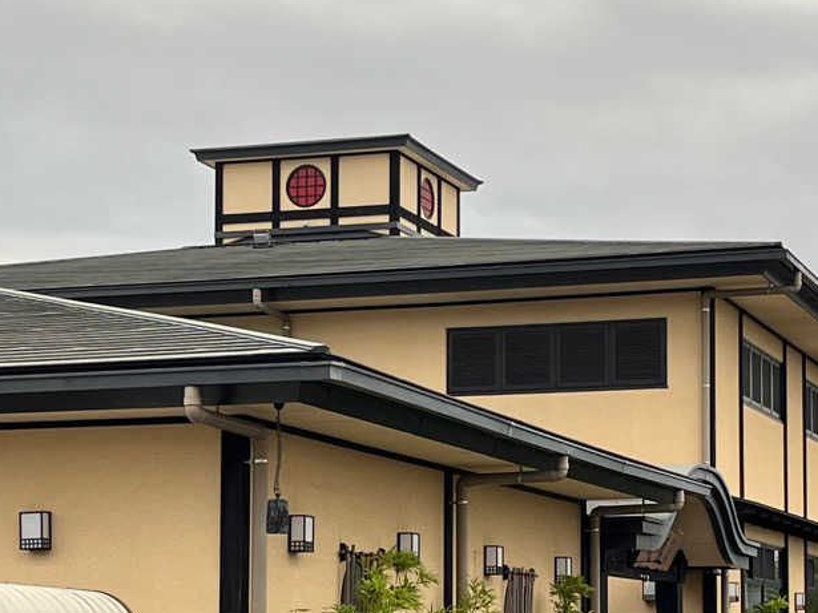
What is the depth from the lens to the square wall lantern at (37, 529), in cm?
1532.8
